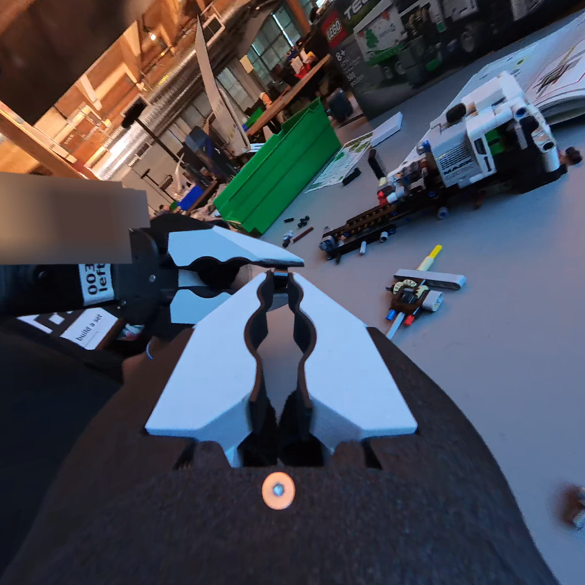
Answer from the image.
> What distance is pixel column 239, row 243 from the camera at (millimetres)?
Pixel column 239, row 243 sits about 168 mm away.
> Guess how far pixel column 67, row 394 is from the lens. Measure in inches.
9.1 in or so.
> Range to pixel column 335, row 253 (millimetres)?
Somewhere near 335 mm.
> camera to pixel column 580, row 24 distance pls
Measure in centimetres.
The camera is 28.6 cm from pixel column 580, row 24.
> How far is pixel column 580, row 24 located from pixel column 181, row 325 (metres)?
Straight line: 0.467 m.
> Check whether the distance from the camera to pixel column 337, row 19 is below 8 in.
No
